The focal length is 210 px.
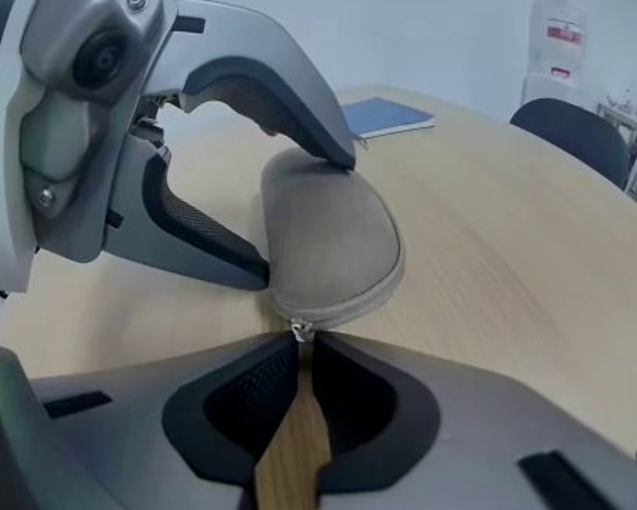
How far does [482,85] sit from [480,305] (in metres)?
1.128

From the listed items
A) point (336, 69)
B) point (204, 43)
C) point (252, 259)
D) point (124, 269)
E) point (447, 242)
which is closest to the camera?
point (204, 43)

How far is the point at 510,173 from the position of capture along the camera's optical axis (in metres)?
0.193

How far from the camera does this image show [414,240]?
0.162 metres

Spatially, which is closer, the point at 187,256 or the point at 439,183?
the point at 187,256

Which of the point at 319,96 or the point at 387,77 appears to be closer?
the point at 319,96

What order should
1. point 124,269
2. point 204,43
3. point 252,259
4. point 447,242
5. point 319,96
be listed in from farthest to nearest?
point 124,269 → point 447,242 → point 252,259 → point 319,96 → point 204,43

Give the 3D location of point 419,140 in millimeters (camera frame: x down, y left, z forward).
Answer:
(-163, -150, 273)

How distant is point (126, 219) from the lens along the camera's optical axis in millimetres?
82

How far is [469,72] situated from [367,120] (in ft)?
2.667

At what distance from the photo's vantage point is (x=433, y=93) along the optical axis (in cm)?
68.1

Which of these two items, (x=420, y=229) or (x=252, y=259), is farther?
(x=420, y=229)

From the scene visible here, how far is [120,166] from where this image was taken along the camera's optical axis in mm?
69

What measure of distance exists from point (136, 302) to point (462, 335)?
0.251 metres

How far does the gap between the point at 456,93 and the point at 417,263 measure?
39.94 inches

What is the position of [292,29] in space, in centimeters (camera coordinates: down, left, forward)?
(-72.1, 8.1, 46.9)

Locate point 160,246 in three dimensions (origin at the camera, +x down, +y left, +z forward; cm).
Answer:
(-0.2, 8.1, 9.7)

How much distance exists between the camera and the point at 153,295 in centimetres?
16.4

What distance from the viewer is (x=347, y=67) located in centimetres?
59.1

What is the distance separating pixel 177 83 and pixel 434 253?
18.4 centimetres

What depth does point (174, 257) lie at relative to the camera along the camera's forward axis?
102 millimetres

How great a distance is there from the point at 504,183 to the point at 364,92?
23.10 inches

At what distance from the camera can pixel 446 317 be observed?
120mm
